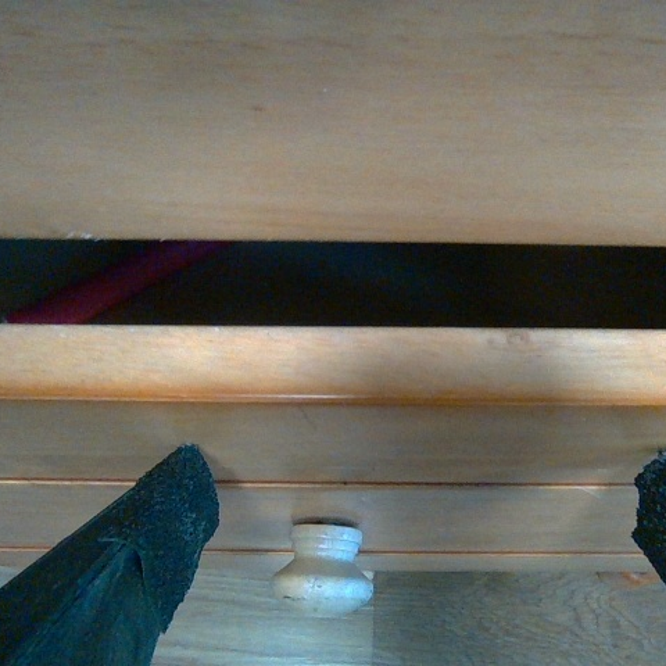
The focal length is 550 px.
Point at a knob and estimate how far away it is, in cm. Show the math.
Location: (322, 566)
Edge pixels: (313, 611), (347, 522)
Apparent size = √((347 - 313)² + (611 - 522)²) = 95 px
Real size ≈ 1.9 cm
Distance = focal length × real size / apparent size = 550 × 1.9 / 95 = 11.0 cm
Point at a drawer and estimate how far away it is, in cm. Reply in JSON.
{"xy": [368, 364], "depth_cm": 7.7}
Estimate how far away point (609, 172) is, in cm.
7.8
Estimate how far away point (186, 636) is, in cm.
43.1
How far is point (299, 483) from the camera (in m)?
0.105
